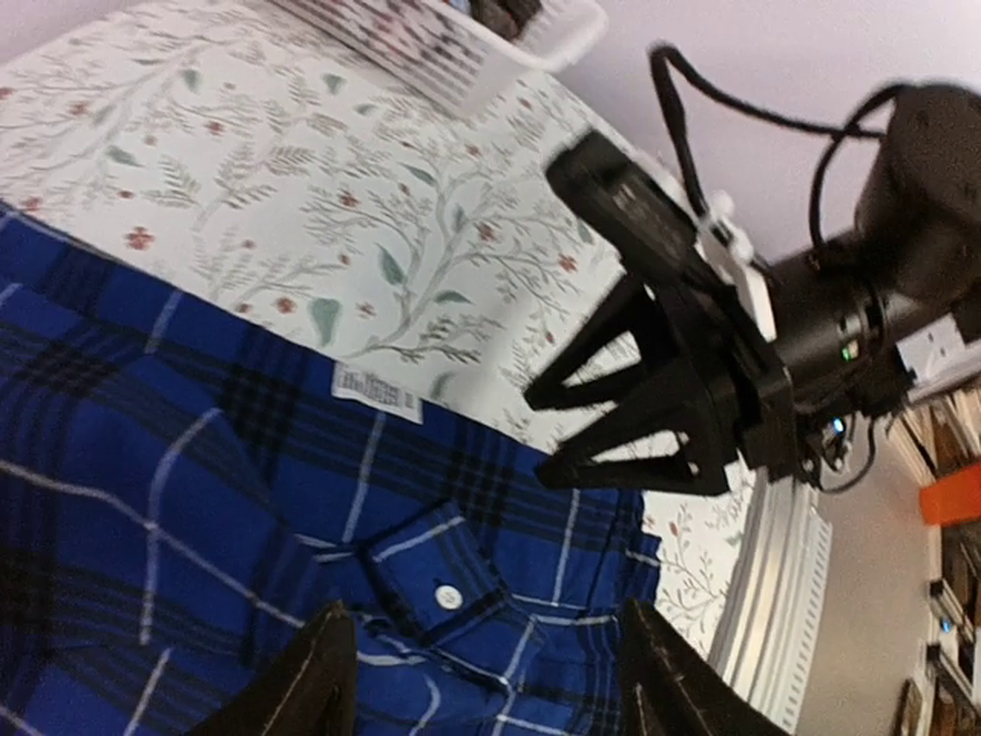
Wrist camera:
Is it necessary for the white label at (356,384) to move right to become aligned with the motionless gripper?
(1) No
(2) Yes
2

In this gripper-camera view, which is farther from the fingertips: the plaid or the basket at (431,45)?
(1) the basket
(2) the plaid
1

What depth direction, closer to the camera or farther from it, takes the plaid to the white label?
(1) farther
(2) closer
1

Going by the picture alone, is the plaid up or down from the white label? Select one.
(1) down
(2) up
1

